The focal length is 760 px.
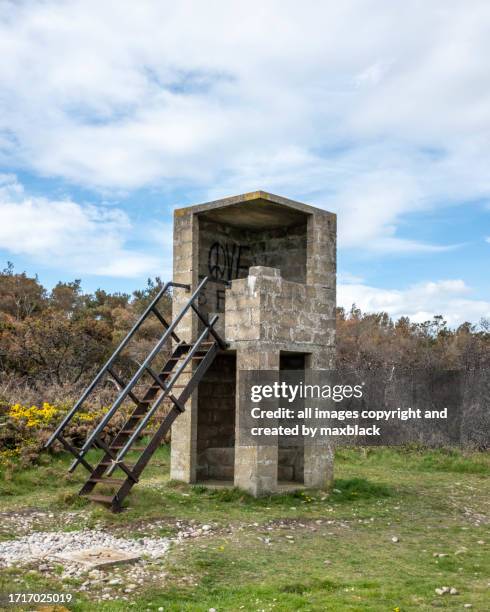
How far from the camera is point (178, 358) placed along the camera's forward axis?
12281 mm

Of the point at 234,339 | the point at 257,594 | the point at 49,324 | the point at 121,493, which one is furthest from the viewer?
the point at 49,324

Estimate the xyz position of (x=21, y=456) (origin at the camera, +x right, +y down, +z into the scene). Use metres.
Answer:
(-4.20, 2.83, 14.18)

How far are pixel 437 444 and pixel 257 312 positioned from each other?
887 cm

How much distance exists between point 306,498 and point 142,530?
337 cm

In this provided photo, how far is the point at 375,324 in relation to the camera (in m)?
33.0

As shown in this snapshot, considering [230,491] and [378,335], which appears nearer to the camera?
[230,491]

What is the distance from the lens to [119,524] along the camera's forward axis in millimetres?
9492

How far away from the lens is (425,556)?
27.9ft

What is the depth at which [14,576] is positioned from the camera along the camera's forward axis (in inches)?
277

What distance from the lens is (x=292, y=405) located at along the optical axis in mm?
13852

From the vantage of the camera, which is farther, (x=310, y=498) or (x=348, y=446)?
(x=348, y=446)

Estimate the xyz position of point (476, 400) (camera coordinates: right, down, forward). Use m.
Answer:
(5.96, 2.43, 19.44)

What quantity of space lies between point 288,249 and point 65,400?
6.90 meters

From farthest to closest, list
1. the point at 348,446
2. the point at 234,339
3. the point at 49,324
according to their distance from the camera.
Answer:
the point at 49,324, the point at 348,446, the point at 234,339

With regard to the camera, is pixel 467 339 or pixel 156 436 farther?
pixel 467 339

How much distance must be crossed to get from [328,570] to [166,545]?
6.22 ft

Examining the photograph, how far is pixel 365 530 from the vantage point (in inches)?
387

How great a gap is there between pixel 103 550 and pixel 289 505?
404 cm

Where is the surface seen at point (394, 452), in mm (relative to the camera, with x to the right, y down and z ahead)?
(3569, 3497, 18031)

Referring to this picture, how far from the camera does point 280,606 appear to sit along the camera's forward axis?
6367mm

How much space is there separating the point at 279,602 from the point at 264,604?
14 centimetres

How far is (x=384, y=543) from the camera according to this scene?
910cm
